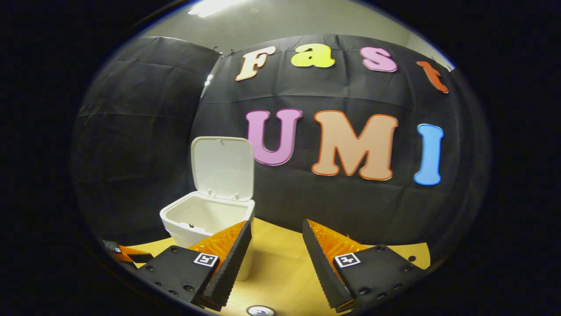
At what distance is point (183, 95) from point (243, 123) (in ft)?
2.028

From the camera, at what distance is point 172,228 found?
0.198m

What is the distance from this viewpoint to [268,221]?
0.725 m

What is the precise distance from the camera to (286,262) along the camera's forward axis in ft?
1.362

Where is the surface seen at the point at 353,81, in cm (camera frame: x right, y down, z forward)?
(35.0, -46.6, 46.5)

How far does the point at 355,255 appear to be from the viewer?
2.68 inches

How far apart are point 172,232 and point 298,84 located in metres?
0.798

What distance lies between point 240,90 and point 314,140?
1.978 feet

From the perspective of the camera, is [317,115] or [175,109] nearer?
[317,115]

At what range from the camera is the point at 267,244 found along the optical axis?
0.521 m

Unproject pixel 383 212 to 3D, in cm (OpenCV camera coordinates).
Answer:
(44.4, 19.0, 45.8)

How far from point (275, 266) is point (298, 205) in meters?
0.330

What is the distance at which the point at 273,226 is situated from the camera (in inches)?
26.14

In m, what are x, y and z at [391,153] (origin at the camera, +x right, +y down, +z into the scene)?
(0.447, -0.080, 0.427)

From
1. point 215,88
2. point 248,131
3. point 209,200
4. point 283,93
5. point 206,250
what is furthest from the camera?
point 215,88

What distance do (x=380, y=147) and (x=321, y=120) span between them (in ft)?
0.904

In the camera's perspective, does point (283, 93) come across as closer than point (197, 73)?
Yes

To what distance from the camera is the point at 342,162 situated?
1.736ft

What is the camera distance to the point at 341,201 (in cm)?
54.6

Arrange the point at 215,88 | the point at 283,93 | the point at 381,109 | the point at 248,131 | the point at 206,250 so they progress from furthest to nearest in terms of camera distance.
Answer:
the point at 215,88 > the point at 248,131 > the point at 283,93 > the point at 381,109 > the point at 206,250

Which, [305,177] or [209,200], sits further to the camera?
[305,177]

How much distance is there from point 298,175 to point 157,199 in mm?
926

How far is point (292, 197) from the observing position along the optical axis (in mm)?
646
